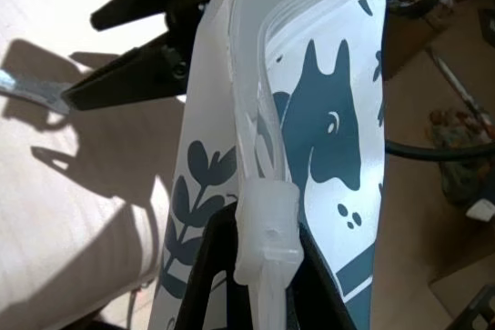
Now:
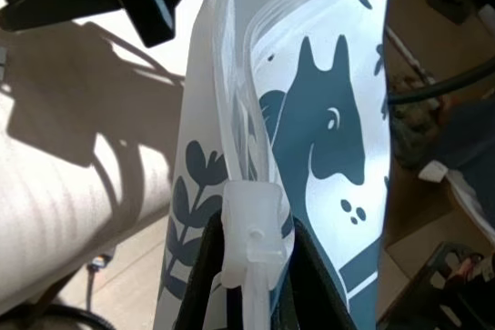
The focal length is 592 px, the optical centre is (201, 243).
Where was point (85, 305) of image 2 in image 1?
[126, 323]
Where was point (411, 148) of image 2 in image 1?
[461, 185]
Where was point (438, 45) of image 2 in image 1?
[493, 81]
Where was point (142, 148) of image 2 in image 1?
hidden
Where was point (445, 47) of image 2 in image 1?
out of view
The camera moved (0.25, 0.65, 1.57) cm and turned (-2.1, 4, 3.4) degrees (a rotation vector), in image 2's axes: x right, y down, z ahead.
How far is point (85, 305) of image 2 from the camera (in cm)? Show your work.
In image 1: (126, 323)
Lens distortion: small
Corrected for the turn = (126, 323) rotated by (2.1, -4, -3.4) degrees = (88, 307)
Shift in x = 88 - 85 = 3 px, too small to triangulate
Estimated depth: about 109.8 cm
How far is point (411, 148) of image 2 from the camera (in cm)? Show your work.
In image 1: (461, 185)
Lens distortion: small
Corrected for the turn = (461, 185) rotated by (2.1, -4, -3.4) degrees = (410, 151)
Shift in y = 151 - 148 = 3 px, too small to triangulate
Estimated depth: about 182.0 cm
